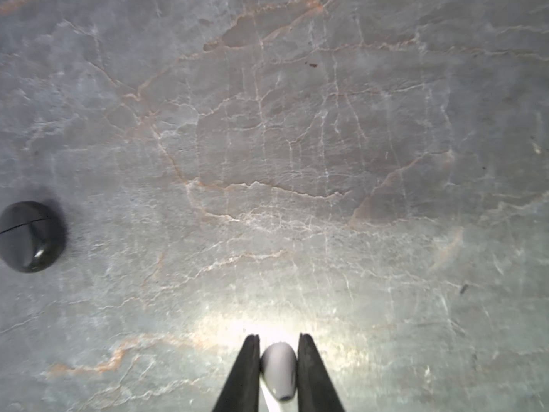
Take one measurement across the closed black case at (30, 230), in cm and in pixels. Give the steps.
True span ≈ 4.8 cm
Edges: (30, 201), (30, 272)
Apparent span = 272 - 201 = 71 px
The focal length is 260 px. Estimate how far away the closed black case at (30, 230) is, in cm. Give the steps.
Distance = focal length × true span / apparent span = 260 × 4.8 / 71 = 17.6 cm
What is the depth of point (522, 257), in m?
0.133
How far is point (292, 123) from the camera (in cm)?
15.3
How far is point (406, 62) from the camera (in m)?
0.137
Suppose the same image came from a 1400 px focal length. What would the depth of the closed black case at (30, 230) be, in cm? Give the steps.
Distance = focal length × true span / apparent span = 1400 × 4.8 / 71 = 94.6 cm
